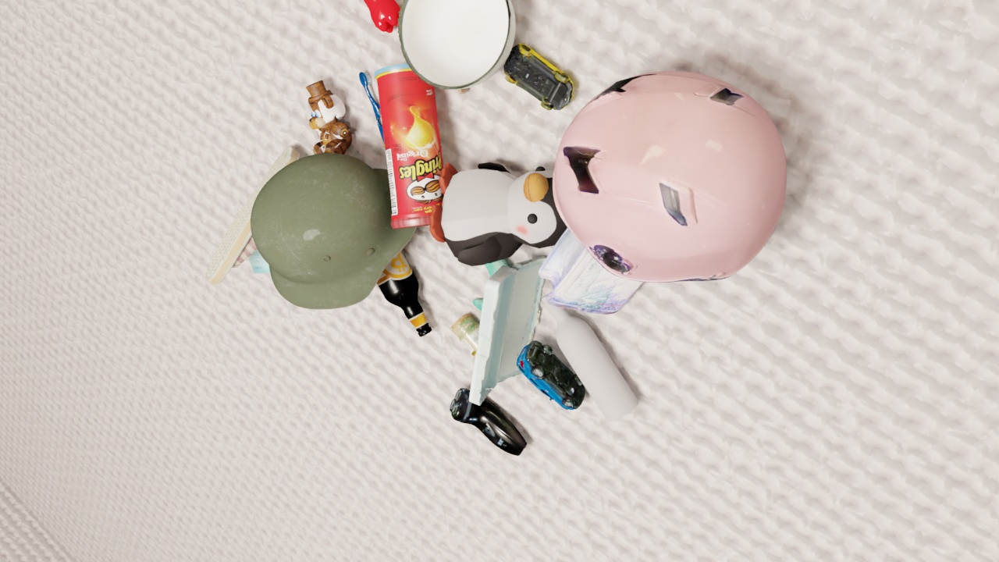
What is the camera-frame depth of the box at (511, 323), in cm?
100.8
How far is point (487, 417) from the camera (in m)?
1.11
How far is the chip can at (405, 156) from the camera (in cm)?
98.9
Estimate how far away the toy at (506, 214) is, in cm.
95.3
